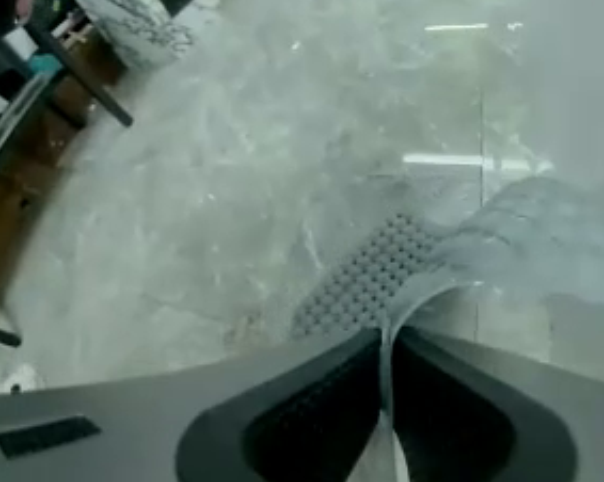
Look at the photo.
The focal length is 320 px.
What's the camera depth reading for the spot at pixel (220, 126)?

Roughly 105.8 cm from the viewpoint.

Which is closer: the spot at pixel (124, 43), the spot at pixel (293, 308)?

The spot at pixel (293, 308), it seems.

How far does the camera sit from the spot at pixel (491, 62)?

Roughly 75.0 cm.

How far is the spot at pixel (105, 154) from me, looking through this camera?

About 127.8 cm from the camera.

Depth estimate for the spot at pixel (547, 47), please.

I'd estimate 46.1 cm.

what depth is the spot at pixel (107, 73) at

Estimated at 159.6 cm.

